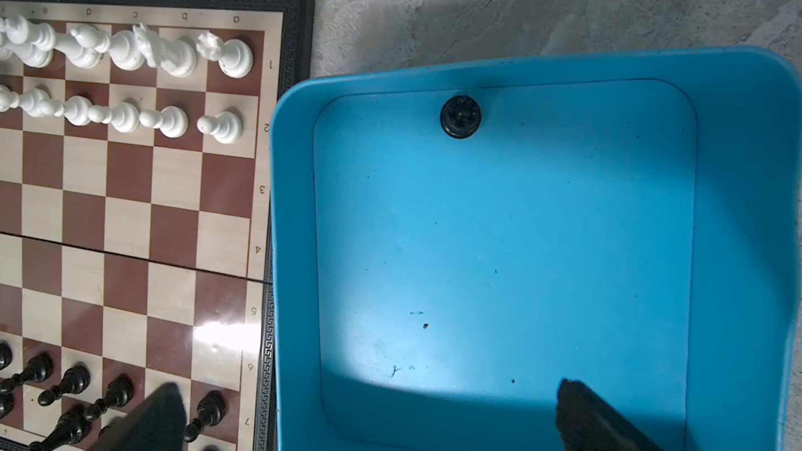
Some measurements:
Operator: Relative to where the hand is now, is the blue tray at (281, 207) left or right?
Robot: Left.
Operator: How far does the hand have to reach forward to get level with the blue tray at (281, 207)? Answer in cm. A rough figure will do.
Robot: 8 cm.
